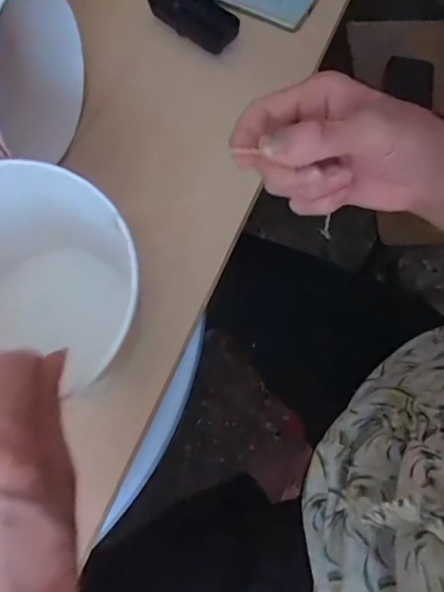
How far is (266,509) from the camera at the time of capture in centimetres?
56.4

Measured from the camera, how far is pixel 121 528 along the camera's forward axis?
0.480m

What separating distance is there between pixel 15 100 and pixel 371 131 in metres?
0.380

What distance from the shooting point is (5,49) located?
45.0 centimetres

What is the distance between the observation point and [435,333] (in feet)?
1.600

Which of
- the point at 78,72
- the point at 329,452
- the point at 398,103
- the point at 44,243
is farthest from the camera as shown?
the point at 78,72

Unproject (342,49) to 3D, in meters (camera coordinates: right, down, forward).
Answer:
(0.201, -0.407, 0.765)

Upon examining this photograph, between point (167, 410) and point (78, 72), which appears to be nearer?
point (167, 410)

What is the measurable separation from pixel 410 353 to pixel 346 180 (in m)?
0.254

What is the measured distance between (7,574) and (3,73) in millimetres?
427

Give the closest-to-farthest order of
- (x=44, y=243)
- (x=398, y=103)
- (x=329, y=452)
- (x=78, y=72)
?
1. (x=398, y=103)
2. (x=44, y=243)
3. (x=329, y=452)
4. (x=78, y=72)

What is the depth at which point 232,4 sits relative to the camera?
1.842 feet

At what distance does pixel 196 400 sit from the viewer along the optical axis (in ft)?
3.497

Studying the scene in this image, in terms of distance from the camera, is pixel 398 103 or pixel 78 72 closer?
pixel 398 103

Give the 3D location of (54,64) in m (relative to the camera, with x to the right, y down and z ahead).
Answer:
(-0.163, -0.231, 0.482)

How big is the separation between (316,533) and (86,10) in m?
0.834

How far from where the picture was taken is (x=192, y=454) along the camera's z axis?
3.372ft

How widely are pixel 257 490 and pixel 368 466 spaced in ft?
0.881

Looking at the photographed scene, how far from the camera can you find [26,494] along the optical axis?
0.215 m

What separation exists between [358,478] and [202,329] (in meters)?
0.180

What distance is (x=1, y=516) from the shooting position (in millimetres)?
209

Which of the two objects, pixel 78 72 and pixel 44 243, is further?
pixel 78 72

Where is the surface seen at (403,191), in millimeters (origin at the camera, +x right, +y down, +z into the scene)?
(114, -66, 294)
